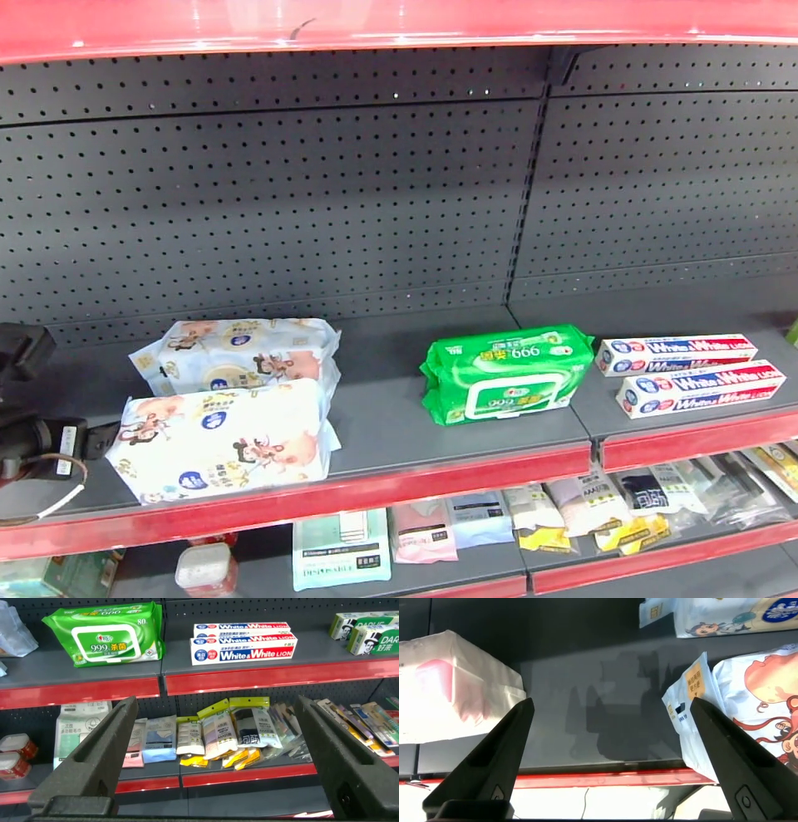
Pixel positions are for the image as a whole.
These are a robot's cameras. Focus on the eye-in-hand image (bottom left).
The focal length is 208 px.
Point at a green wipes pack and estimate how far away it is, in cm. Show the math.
Pixel: (106, 635)
Edge pixels: (58, 639), (159, 631)
Size in the image = sqrt((159 - 58)^2 + (639 - 631)^2) = 101 px
Real size: about 19.0 cm
Depth = focal length * real size / size in the image = 208 * 19.0 / 101 = 39.1 cm
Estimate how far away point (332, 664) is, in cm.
42.4
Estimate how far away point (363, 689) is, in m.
0.89
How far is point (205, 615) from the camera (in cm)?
62.0
